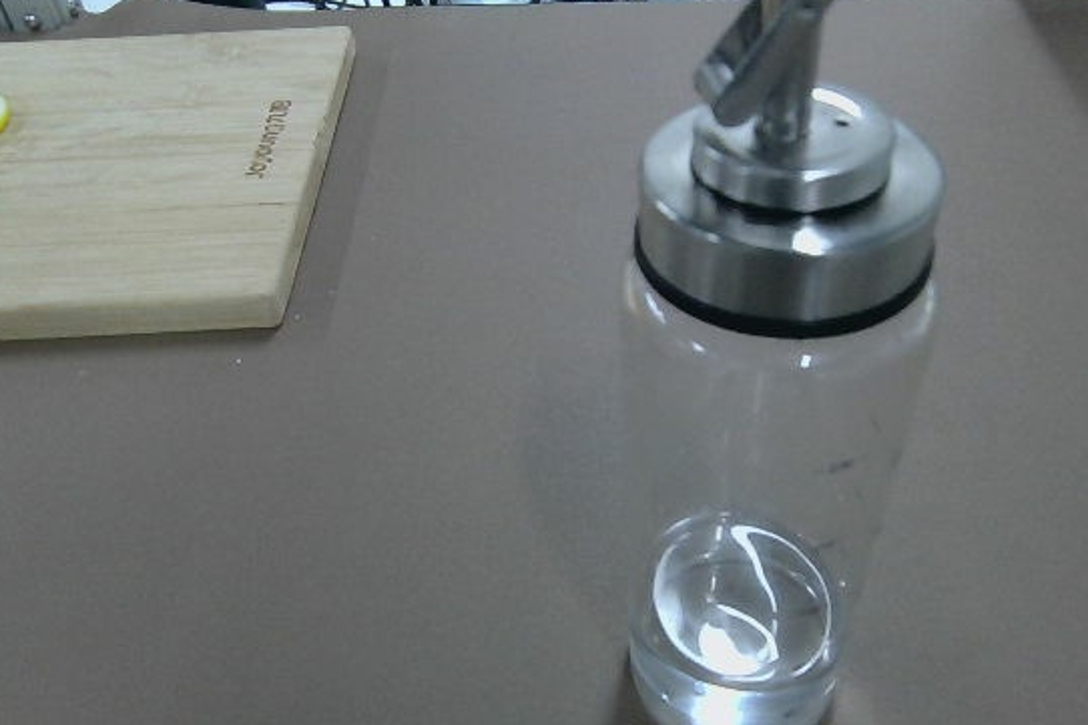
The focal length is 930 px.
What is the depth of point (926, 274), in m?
0.157
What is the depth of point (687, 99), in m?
0.494
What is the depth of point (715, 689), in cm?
23.1
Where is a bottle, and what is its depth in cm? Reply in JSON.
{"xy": [781, 286], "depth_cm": 14.5}
